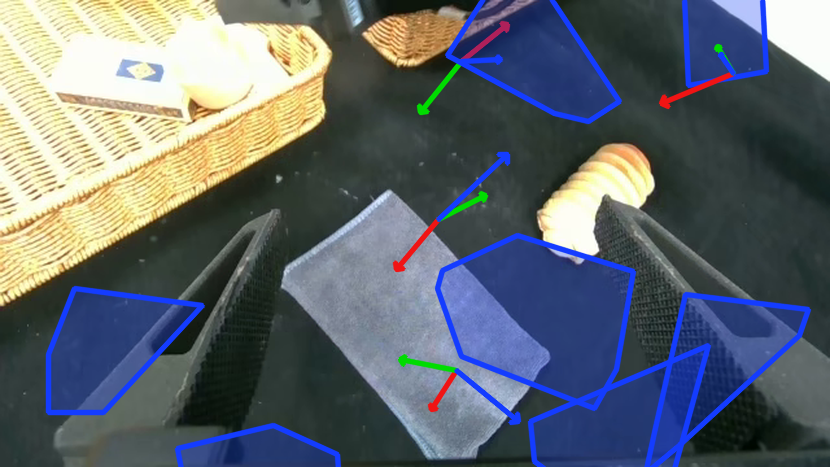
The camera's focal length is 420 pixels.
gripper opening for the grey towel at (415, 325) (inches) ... 4.5
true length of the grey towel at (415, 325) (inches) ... 7.1
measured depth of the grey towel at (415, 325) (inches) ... 11.7
